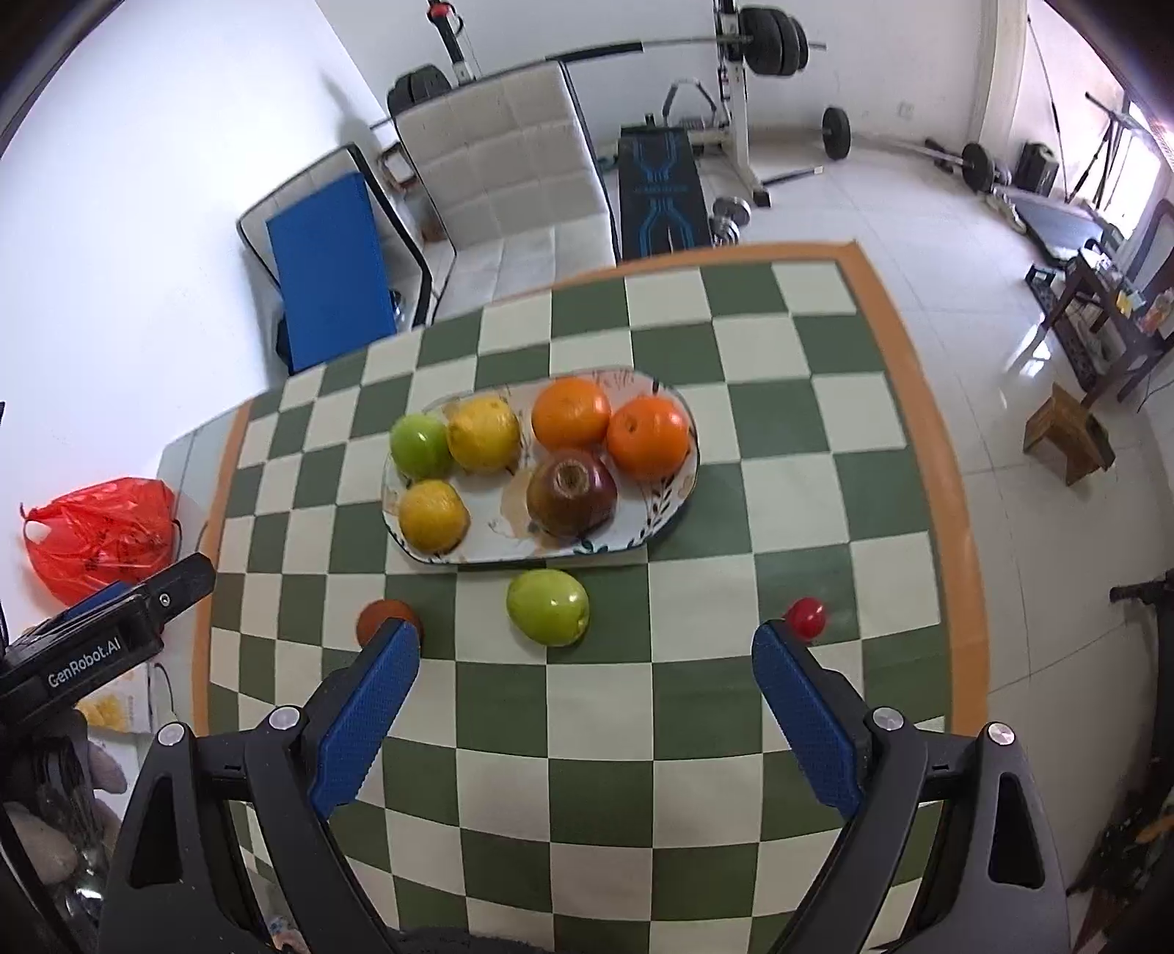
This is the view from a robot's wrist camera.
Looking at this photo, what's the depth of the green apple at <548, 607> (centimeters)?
That's 30.1 centimeters.

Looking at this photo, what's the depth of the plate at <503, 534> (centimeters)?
That's 36.7 centimeters.

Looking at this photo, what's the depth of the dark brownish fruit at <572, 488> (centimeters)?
That's 30.6 centimeters.

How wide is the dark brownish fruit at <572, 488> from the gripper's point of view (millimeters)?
Around 61 millimeters, I'd say.

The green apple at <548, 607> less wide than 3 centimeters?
nope

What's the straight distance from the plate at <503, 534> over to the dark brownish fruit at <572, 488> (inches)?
Just about 3.6 inches.

